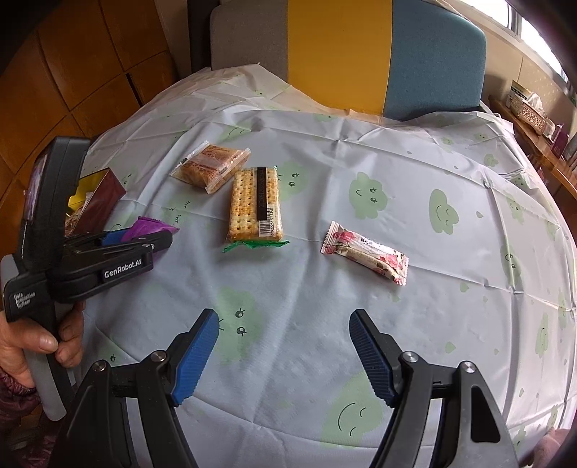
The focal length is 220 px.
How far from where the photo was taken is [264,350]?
16.0cm

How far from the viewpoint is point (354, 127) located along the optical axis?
0.291 m

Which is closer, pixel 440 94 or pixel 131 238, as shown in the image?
pixel 131 238

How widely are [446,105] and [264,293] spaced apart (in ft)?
2.864

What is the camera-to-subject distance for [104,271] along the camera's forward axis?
0.345 feet

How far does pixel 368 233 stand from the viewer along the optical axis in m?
0.205

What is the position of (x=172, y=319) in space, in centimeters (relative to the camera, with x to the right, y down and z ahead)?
(-10.0, 6.1, 17.5)

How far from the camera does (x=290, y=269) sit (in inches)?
7.60

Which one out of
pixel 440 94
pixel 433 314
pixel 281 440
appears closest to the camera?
pixel 281 440

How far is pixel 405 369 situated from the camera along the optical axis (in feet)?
0.212

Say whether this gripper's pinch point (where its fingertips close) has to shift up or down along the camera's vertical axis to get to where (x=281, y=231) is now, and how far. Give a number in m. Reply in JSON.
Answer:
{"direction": "up", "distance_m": 0.054}

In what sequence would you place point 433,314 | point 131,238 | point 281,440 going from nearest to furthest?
point 281,440 < point 433,314 < point 131,238

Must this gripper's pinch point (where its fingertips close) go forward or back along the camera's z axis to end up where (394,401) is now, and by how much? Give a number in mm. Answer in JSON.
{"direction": "back", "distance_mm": 73}

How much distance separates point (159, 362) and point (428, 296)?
207 mm

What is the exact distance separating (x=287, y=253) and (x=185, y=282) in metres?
0.100

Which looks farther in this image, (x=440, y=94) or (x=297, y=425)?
(x=440, y=94)

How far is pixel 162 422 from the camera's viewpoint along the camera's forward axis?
4.1cm

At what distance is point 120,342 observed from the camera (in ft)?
0.535

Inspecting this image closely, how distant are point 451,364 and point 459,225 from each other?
157 millimetres

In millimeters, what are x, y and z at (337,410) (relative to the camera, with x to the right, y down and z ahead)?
(41, 120, 132)

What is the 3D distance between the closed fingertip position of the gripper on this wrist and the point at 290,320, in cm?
4.6

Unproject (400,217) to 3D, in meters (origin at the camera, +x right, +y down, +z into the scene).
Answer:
(0.124, -0.036, 0.211)

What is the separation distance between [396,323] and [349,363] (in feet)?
0.172

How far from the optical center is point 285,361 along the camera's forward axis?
0.509ft

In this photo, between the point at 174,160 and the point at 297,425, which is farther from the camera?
the point at 174,160

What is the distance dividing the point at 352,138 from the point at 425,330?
262 millimetres

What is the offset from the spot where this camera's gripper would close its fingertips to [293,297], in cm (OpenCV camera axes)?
(0.7, 0.2, 5.2)
